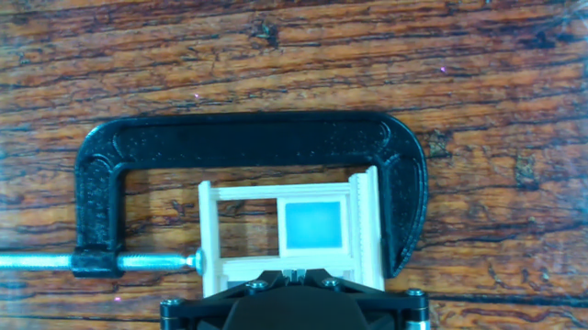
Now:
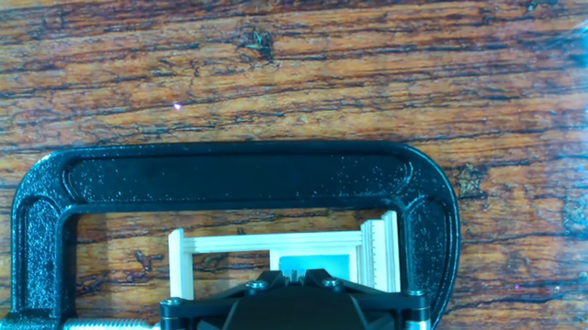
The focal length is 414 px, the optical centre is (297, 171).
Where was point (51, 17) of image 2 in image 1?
[101, 15]
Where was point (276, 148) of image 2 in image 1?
[281, 118]
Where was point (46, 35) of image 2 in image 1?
[97, 29]
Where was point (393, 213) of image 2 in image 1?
[374, 167]
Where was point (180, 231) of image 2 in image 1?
[207, 182]
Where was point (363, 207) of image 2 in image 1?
[351, 164]
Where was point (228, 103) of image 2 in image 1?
[242, 82]
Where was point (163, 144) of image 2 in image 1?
[192, 115]
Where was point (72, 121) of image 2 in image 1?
[119, 97]
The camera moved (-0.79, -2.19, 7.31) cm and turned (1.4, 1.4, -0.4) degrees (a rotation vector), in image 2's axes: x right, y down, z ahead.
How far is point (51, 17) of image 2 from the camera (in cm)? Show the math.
In image 1: (101, 15)
Lens distortion: small
With the camera's turn undone = (101, 15) rotated by (-1.4, -1.4, 0.4) degrees = (91, 23)
Disparity in x = 91 - 51 = 40 px
Pixels from centre = 91 - 297 = -206 px
Depth = (focal length * move right - pixels from centre * move ahead) / disparity = (414 * (-0.79) - (-206) * 7.31) / 40 = (-327.06 - (-1505.86)) / 40 = 1178.8 / 40 = 29.5 cm
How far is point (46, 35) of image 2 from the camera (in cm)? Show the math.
In image 1: (97, 29)
Lens distortion: small
With the camera's turn undone = (97, 29) rotated by (-1.4, -1.4, 0.4) degrees = (87, 37)
Disparity in x = 87 - 46 = 41 px
Pixels from centre = 87 - 297 = -210 px
Depth = (focal length * move right - pixels from centre * move ahead) / disparity = (414 * (-0.79) - (-210) * 7.31) / 41 = (-327.06 - (-1535.1)) / 41 = 1208.04 / 41 = 29.5 cm
